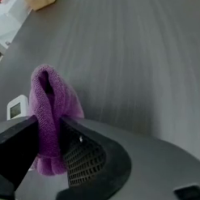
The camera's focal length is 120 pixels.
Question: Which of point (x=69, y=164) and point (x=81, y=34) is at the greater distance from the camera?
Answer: Point (x=81, y=34).

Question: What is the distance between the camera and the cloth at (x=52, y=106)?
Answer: 10.4 centimetres.

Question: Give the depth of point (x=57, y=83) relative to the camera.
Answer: 10.4 centimetres.

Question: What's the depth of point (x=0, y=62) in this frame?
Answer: 31.1 centimetres.

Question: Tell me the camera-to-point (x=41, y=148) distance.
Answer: 10.7 centimetres.

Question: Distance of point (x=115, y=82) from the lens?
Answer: 19.1 centimetres.

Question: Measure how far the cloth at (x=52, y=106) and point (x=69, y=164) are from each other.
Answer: 5.5 centimetres.

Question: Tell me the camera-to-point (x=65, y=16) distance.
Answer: 28.4 centimetres.

